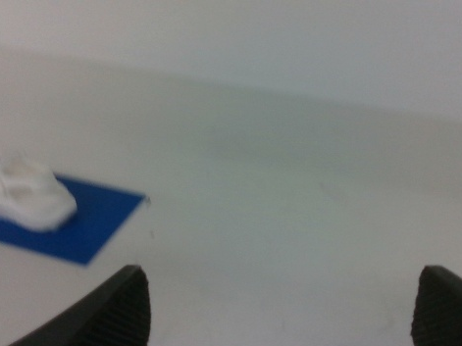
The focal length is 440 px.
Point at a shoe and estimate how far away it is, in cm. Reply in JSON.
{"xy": [11, 191], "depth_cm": 39.5}
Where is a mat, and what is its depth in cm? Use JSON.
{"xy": [95, 221], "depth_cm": 41.0}
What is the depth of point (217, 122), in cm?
57.1
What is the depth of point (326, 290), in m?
0.366
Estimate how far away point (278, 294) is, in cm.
35.8
